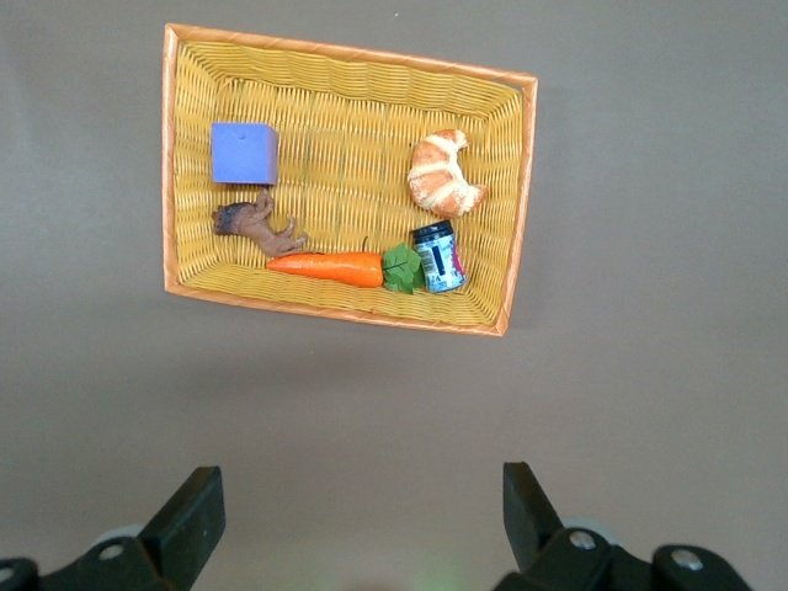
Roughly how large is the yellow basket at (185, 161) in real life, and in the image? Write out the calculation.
Actual size ≈ 39.4 cm
Opposite edges: (162, 158), (526, 208)
Size in pixels = √((526 - 162)² + (208 - 158)²) = 367 px
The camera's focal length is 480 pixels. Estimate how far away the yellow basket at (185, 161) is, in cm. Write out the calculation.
Depth = focal length × actual size / size in pixels = 480 × 39.4 / 367 = 51.5 cm
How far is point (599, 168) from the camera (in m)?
0.572
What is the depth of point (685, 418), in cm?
62.5
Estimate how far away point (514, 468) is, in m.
0.143
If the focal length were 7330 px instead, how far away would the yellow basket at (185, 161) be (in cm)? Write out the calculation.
Depth = focal length × actual size / size in pixels = 7330 × 39.4 / 367 = 786.9 cm
